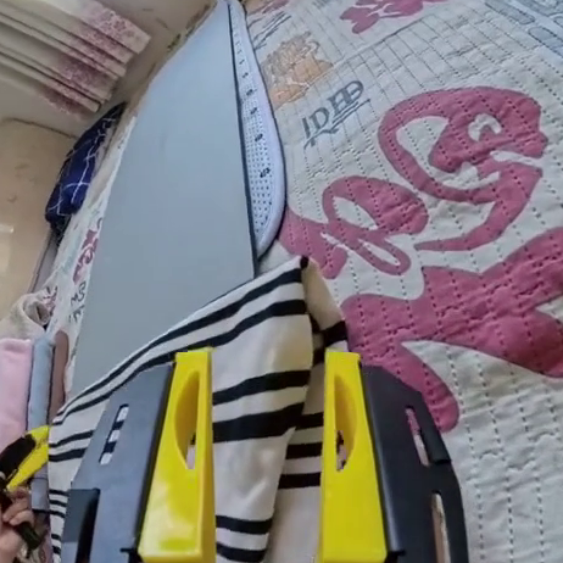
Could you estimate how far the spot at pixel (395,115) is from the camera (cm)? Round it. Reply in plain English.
Looking through the camera, the spot at pixel (395,115) is about 41 cm away.

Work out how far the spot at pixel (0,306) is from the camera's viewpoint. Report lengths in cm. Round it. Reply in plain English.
The spot at pixel (0,306) is at a depth of 187 cm.

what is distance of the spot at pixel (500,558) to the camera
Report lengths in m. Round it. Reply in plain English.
In camera coordinates, the spot at pixel (500,558) has a depth of 0.16 m.

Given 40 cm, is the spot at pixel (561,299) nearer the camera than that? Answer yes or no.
yes

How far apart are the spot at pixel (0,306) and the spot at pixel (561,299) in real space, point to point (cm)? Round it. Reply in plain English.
A string stretched from the spot at pixel (0,306) to the spot at pixel (561,299) would measure 268 cm.

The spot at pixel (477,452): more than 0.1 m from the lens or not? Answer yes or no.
yes

